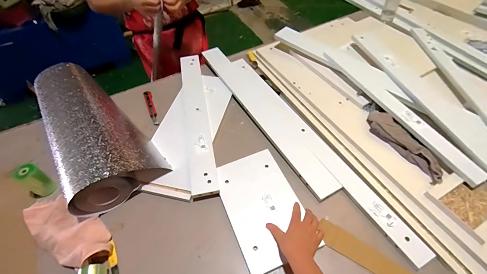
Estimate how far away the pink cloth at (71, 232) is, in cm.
65.8
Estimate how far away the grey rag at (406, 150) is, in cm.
71.9
